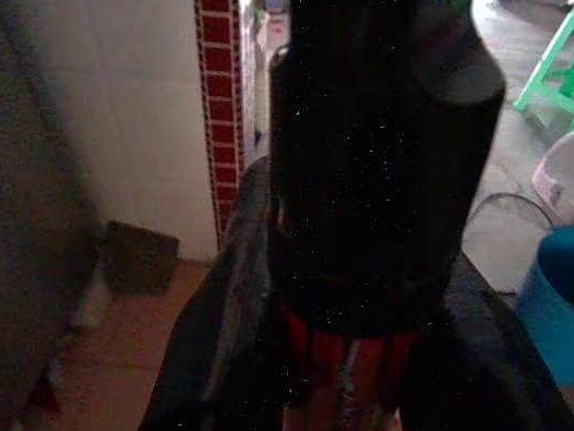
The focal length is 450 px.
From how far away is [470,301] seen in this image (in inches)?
2.64

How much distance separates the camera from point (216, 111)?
79.5 centimetres

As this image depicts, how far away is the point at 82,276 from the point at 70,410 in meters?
0.258

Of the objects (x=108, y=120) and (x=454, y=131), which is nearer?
(x=454, y=131)

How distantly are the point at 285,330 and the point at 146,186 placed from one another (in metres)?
0.936

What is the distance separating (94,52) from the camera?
766mm

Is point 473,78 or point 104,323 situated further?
point 104,323

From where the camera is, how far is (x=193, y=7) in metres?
0.683

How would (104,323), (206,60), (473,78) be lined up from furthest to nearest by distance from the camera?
(104,323) → (206,60) → (473,78)

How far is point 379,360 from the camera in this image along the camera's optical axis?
6.3cm

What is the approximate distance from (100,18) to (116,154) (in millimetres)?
272

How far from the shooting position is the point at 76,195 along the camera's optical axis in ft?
3.023

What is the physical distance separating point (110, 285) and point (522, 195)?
1.201 meters

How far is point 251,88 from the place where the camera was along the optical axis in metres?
0.882

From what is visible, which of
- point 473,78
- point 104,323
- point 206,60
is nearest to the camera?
point 473,78

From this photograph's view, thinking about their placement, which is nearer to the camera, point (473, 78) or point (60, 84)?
point (473, 78)

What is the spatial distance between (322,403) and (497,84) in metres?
0.053

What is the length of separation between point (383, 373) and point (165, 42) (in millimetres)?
766

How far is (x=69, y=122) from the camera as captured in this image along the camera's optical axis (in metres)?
0.868

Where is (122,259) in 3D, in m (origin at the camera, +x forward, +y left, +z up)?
(1.046, 0.378, -0.100)

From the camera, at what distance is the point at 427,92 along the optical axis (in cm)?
5.7

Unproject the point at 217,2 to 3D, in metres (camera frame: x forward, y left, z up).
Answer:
(0.667, 0.105, 0.323)

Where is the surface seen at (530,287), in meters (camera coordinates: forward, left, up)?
(0.844, -0.470, -0.139)
